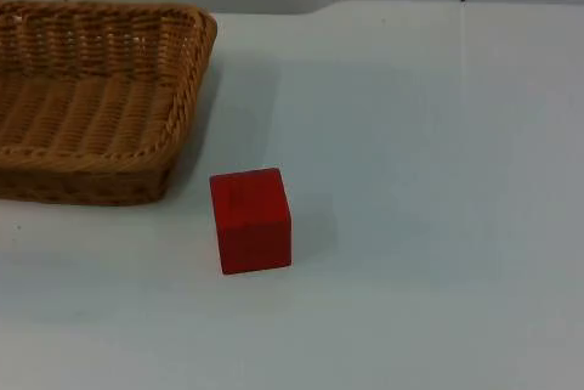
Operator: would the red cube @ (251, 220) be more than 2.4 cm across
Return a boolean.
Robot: true
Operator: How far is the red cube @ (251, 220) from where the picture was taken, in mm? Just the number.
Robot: 473
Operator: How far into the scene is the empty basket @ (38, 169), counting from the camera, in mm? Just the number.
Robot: 501
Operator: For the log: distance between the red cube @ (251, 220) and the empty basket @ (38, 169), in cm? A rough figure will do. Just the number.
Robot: 15
